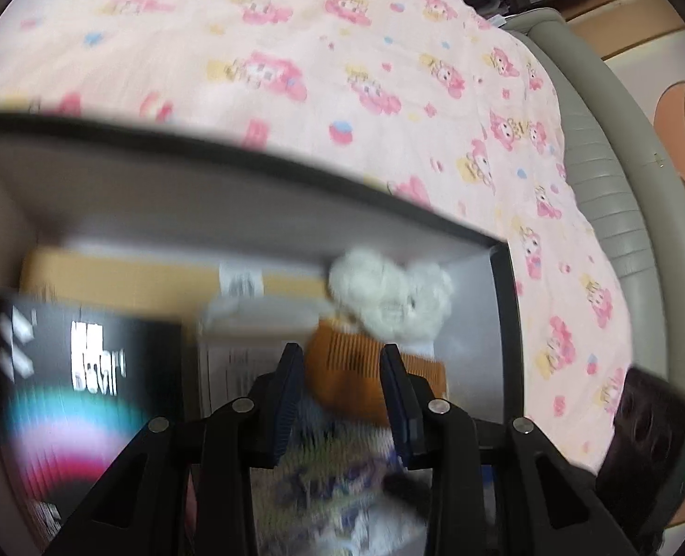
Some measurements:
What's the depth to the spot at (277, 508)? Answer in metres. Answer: 0.112 metres
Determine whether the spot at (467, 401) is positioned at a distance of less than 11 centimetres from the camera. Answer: no
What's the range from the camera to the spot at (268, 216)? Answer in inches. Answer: 4.7 inches
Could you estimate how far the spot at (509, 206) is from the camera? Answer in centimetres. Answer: 37.5 centimetres
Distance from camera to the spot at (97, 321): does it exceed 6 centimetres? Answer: yes
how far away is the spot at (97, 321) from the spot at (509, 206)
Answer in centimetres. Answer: 47.6 centimetres
